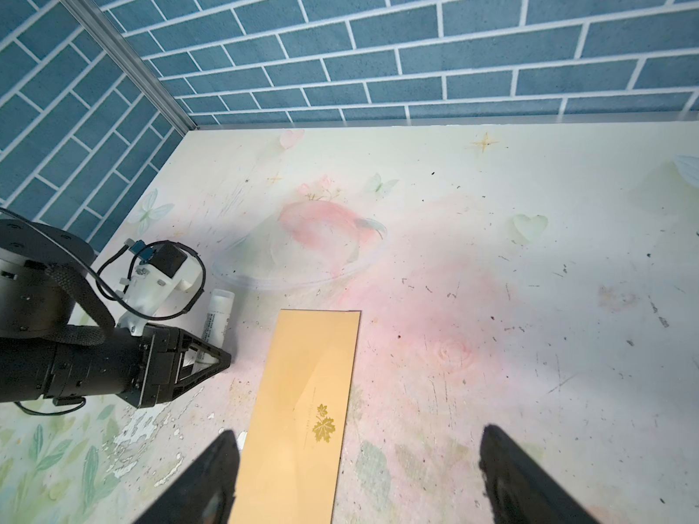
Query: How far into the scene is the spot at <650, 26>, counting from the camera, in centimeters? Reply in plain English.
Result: About 30.2 centimetres from the camera.
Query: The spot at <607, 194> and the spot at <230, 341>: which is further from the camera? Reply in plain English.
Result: The spot at <230, 341> is deeper.
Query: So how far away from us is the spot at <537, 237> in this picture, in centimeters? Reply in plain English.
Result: Maybe 31.7 centimetres.
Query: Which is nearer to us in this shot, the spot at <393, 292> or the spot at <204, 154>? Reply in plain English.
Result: That's the spot at <393, 292>.
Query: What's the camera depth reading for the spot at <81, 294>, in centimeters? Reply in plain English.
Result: Approximately 22.4 centimetres.
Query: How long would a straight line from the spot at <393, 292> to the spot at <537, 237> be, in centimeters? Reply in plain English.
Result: roughly 16.4 centimetres
